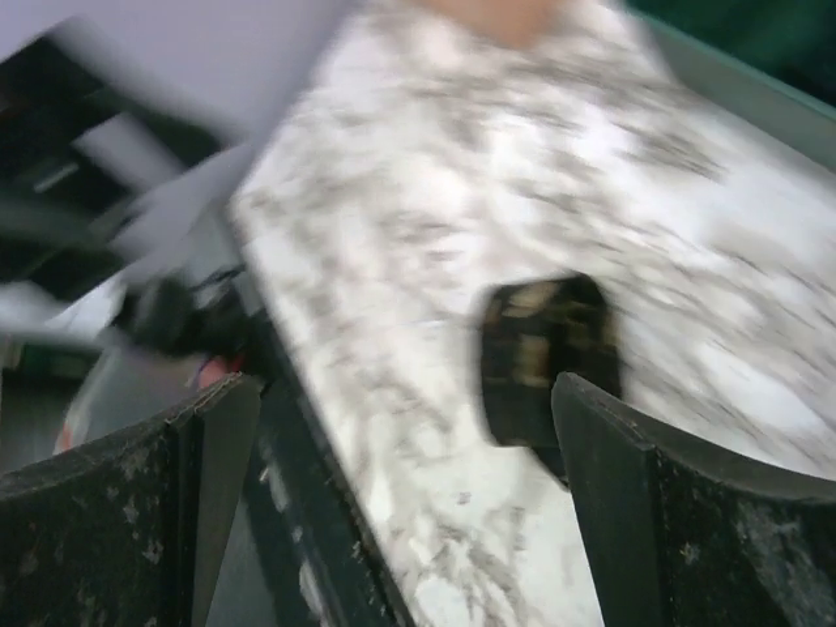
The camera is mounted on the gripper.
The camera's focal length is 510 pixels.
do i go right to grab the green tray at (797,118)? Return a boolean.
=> true
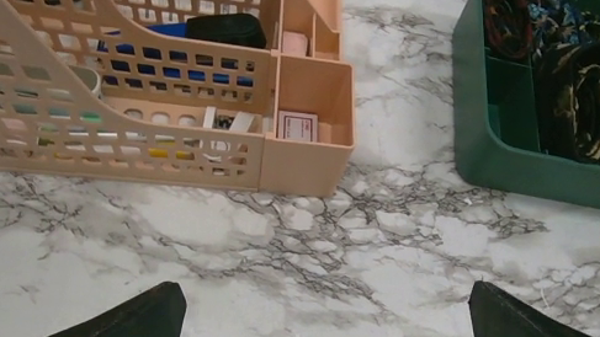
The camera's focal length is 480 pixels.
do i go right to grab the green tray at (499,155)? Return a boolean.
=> true
